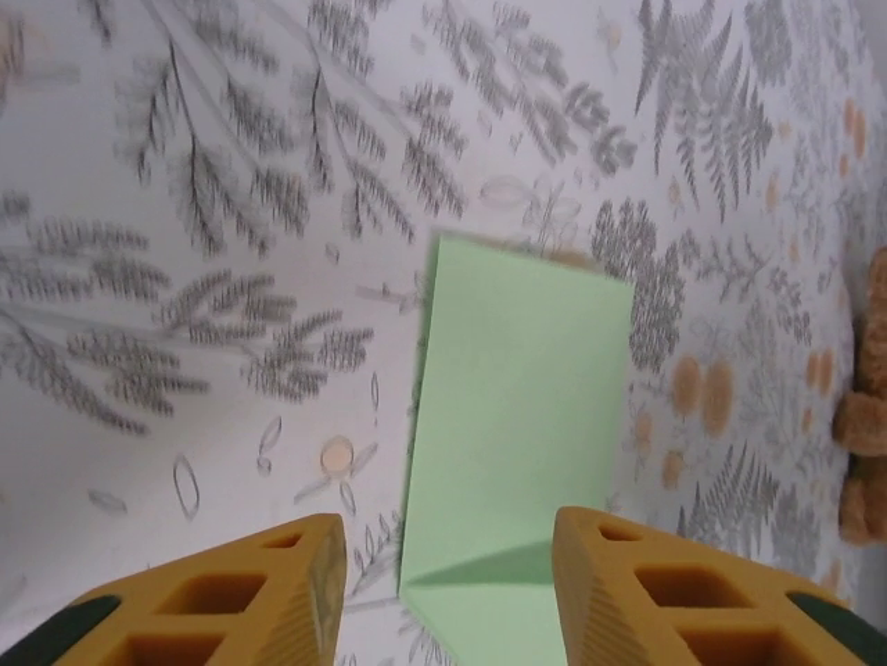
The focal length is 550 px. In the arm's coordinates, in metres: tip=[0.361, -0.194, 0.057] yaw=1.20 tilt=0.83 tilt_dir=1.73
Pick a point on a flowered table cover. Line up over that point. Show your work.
Flowered table cover: at (236, 174)
Spot straight below the gripper: (311, 474)
Offset right in the image ~ -0.015 m
Offset up in the image ~ 0.067 m
Image right, in the arm's axes = (cos(yaw), sin(yaw)) = (cos(1.20), sin(1.20)) = (0.362, 0.932)
Image up, in the arm's axes = (-sin(yaw), cos(yaw)) = (-0.932, 0.362)
Move = offset right * image right + offset up * image up = -0.015 * (0.362, 0.932) + 0.067 * (-0.932, 0.362) = (-0.068, 0.010) m
Goal = tip + move = (0.361, -0.194) + (-0.068, 0.010) = (0.293, -0.184) m
Distance to move = sqrt((-0.068)**2 + 0.010**2) = 0.069 m
Lined up already (within 0.02 m)? 0.069 >= 0.02, so no
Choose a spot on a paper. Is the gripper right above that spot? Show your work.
Paper: at (528, 343)
Spot straight below the gripper: (311, 474)
Offset right in the image ~ 0.080 m
Offset up in the image ~ 0.026 m
Image right, in the arm's axes = (cos(yaw), sin(yaw)) = (cos(1.20), sin(1.20)) = (0.362, 0.932)
Image up, in the arm's axes = (-sin(yaw), cos(yaw)) = (-0.932, 0.362)
Move = offset right * image right + offset up * image up = 0.080 * (0.362, 0.932) + 0.026 * (-0.932, 0.362) = (0.005, 0.084) m
Goal = tip + move = (0.361, -0.194) + (0.005, 0.084) = (0.366, -0.110) m
Distance to move = sqrt(0.005**2 + 0.084**2) = 0.084 m
Lined up (within 0.02 m)? 0.084 >= 0.02, so no
